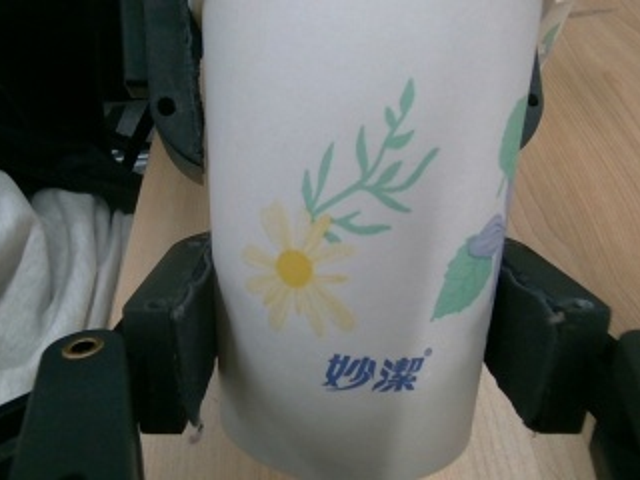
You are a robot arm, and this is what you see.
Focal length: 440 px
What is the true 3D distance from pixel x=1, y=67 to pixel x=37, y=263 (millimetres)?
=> 132
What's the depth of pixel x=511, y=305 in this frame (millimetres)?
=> 79
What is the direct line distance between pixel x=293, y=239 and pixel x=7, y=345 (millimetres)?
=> 214
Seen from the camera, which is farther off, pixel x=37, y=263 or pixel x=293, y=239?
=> pixel x=37, y=263
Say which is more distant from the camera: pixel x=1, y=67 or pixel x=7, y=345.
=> pixel x=1, y=67
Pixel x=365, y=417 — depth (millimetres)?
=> 73
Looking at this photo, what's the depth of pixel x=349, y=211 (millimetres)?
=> 62
